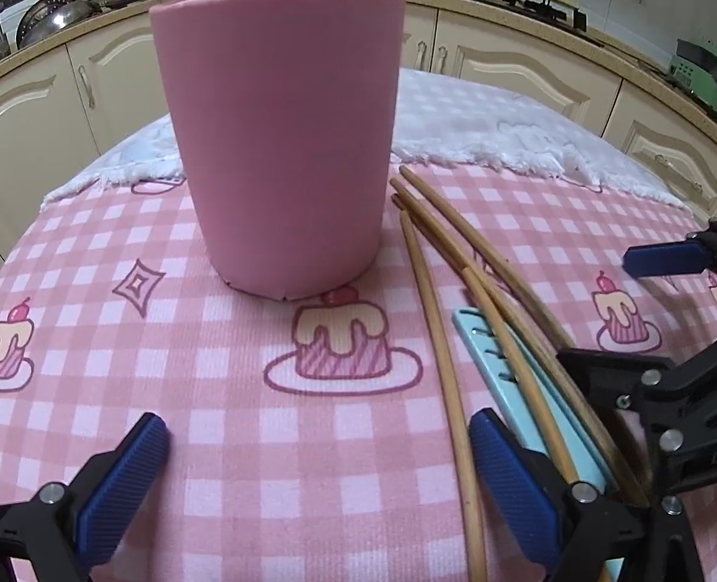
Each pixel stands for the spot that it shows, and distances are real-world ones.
Euclidean distance the spot at x=191, y=446 to the spot at x=211, y=43	0.117 m.
the spot at x=49, y=204 depth estimate	0.176 m.
more distant of the spot at x=256, y=147 / the spot at x=211, y=43	The spot at x=256, y=147.
